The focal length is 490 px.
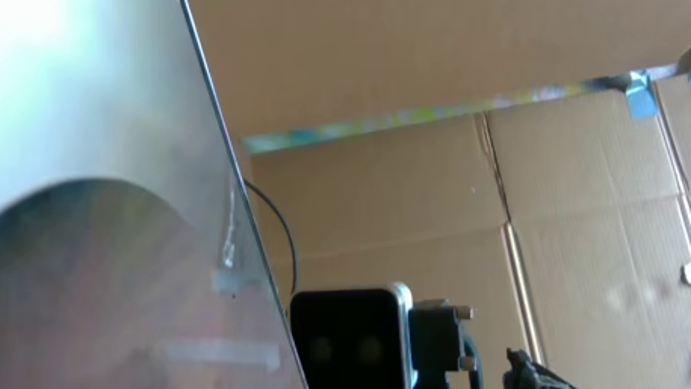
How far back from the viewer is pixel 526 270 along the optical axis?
35.42 inches

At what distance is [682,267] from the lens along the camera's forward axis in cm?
88.5

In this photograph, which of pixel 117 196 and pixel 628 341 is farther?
pixel 628 341

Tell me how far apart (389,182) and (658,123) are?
524 millimetres

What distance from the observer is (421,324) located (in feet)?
0.57

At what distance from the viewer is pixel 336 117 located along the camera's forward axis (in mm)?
877

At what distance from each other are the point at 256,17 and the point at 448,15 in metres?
0.24

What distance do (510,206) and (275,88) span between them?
487 mm

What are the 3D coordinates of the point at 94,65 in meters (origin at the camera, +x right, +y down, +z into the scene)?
(-0.024, -0.012, 0.047)

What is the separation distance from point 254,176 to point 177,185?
0.91 metres

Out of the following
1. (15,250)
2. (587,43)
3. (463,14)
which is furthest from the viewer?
(587,43)

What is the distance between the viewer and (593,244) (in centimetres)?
90.2

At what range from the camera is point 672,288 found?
2.885 ft

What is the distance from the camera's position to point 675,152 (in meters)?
0.93

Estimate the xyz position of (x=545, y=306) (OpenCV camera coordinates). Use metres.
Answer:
(0.361, 0.203, 0.886)

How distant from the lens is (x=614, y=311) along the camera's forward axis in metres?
0.88

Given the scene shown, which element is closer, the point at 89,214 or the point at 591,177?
the point at 89,214

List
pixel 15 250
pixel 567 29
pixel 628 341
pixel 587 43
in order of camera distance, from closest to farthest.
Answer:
pixel 15 250, pixel 567 29, pixel 587 43, pixel 628 341

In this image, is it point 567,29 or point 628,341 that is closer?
point 567,29

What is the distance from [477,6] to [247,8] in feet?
0.94

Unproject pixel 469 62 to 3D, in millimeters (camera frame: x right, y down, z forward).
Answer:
(190, -201, 760)

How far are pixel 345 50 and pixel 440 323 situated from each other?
0.55 metres

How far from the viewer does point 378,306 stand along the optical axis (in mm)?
172
